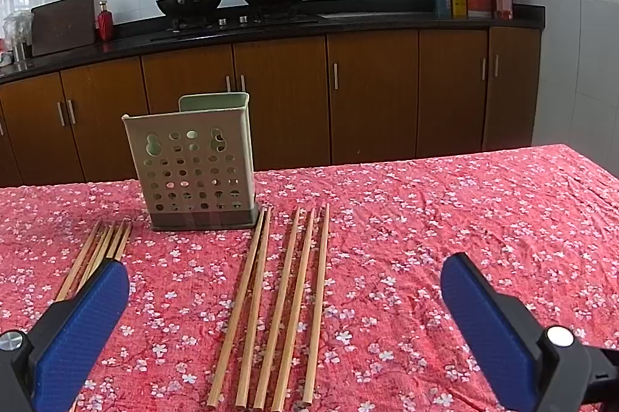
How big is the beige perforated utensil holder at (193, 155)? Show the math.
Physical size: about 14.9 cm
Edges: (184, 96), (196, 229)
Size in the image = sqrt((196 - 184)^2 + (229 - 96)^2) = 134 px
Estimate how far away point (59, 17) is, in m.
1.670
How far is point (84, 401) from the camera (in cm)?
19.5
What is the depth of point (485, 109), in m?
1.610
